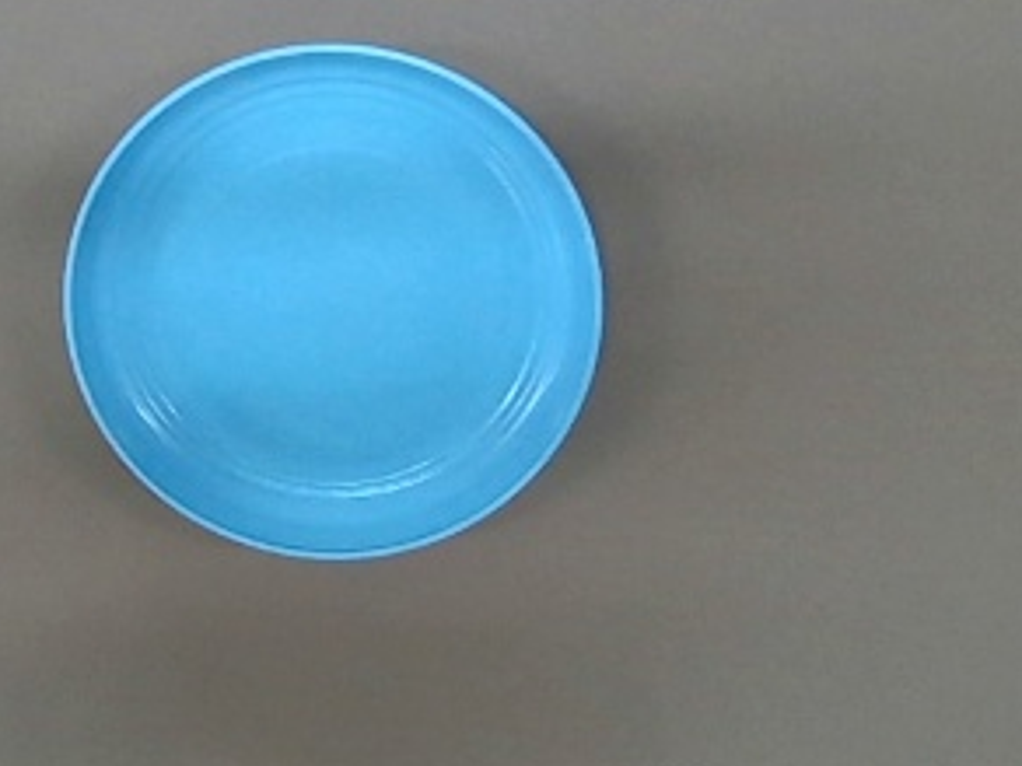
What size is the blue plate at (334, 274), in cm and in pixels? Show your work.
Real size: about 19.7 cm
Opposite edges: (64, 302), (600, 302)
Size in the image = 600 - 64 = 536 px
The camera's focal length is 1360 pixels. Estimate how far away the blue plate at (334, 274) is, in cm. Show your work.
Depth = focal length * real size / size in the image = 1360 * 19.7 / 536 = 50.0 cm
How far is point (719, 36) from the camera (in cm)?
49.1
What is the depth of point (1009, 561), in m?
0.545
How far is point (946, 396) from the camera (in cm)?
52.6
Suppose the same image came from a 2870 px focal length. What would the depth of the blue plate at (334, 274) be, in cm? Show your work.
Depth = focal length * real size / size in the image = 2870 * 19.7 / 536 = 105.5 cm
